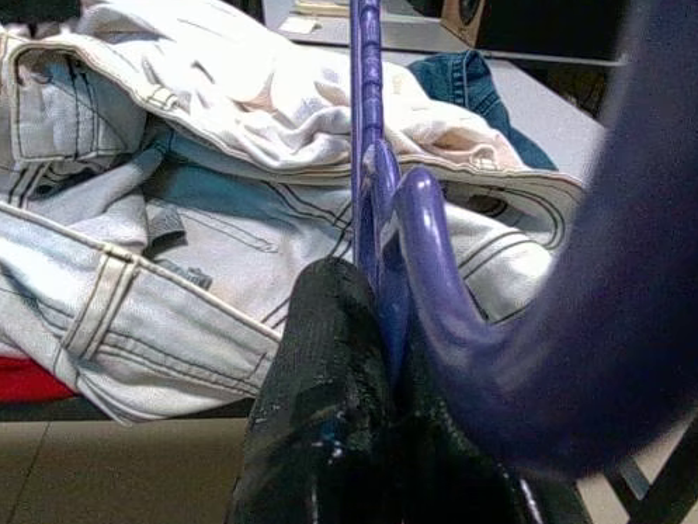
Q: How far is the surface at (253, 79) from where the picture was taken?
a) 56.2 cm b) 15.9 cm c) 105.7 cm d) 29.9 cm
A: d
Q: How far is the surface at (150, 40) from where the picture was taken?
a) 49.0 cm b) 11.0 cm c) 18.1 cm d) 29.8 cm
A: d
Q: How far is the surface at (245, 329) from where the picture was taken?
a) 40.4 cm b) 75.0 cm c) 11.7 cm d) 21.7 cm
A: d
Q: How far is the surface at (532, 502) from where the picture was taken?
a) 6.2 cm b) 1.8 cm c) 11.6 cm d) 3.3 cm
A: a
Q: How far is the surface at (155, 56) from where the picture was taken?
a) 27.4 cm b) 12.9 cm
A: a
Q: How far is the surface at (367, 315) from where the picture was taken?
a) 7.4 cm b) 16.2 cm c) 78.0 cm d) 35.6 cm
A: a
